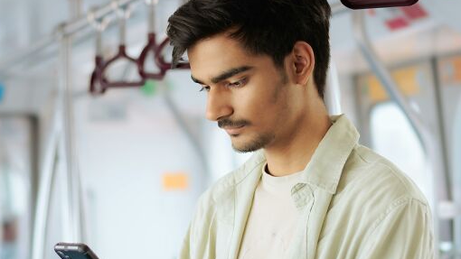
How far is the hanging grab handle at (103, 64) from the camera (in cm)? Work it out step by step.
Edge pixels: (119, 9), (119, 88)
Real span ≈ 26.3 cm
Span in pixels = 88 − 9 = 79 px
Focal length ≈ 840 px
Depth = focal length × real span ÷ span in pixels = 840 × 26.3 ÷ 79 = 279.6 cm
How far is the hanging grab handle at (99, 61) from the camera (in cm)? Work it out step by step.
Edge pixels: (95, 7), (95, 95)
Real span ≈ 30.2 cm
Span in pixels = 95 − 7 = 88 px
Depth = focal length × real span ÷ span in pixels = 840 × 30.2 ÷ 88 = 288.3 cm
